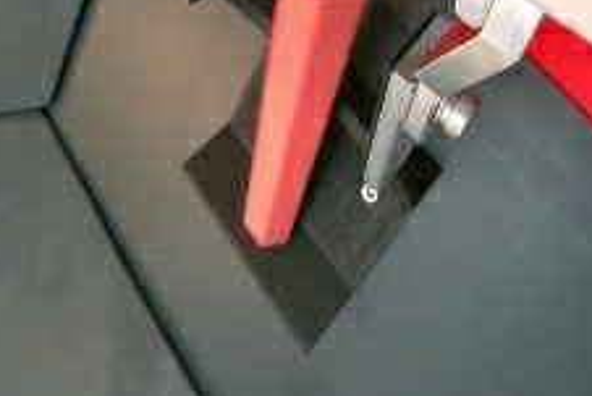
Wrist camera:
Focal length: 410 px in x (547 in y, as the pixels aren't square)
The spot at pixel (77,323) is 4 cm above the tabletop.
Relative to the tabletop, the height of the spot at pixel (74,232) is 2 cm.
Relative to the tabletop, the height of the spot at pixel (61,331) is 5 cm.
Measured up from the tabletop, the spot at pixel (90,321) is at 4 cm.
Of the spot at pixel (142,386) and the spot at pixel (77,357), the spot at pixel (142,386) is lower.
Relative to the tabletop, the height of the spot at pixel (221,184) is 3 cm.
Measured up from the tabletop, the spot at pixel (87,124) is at 0 cm.
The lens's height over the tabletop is 24 cm.
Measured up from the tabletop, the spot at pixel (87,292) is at 3 cm.
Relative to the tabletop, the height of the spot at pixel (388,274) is 0 cm.
